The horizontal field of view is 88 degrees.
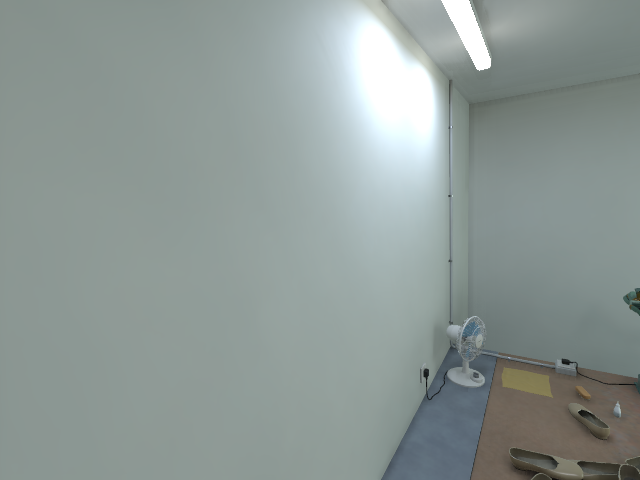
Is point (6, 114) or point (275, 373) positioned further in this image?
point (275, 373)

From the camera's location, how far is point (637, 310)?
184.1 cm

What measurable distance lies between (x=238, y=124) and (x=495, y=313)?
117.58 inches

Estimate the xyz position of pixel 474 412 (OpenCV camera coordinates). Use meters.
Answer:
(0.796, 0.889, 1.704)

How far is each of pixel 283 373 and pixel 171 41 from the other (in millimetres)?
707

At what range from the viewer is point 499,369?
209.4cm

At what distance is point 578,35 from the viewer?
1.598 metres

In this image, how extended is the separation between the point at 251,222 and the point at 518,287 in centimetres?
283.0

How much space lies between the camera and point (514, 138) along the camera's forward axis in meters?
2.669

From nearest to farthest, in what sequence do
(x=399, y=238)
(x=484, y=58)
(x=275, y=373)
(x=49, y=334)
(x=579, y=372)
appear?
(x=49, y=334) → (x=275, y=373) → (x=399, y=238) → (x=484, y=58) → (x=579, y=372)

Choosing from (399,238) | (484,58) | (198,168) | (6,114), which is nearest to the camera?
(6,114)

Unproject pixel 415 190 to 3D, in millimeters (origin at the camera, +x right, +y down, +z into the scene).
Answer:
(469, -243, 1625)

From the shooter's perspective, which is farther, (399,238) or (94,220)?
(399,238)

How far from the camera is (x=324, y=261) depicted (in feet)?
3.068

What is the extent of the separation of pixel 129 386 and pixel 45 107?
0.389 metres

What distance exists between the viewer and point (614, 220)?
2.409m

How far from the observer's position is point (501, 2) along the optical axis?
1.271 metres

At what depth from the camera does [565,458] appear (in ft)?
4.573

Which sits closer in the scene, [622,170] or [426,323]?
[426,323]

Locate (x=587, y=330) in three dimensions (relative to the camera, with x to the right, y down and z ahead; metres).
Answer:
(2.095, 0.709, 2.590)

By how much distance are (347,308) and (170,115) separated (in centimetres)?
75.1

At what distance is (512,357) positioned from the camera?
7.316 ft

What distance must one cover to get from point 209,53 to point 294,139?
0.879 ft
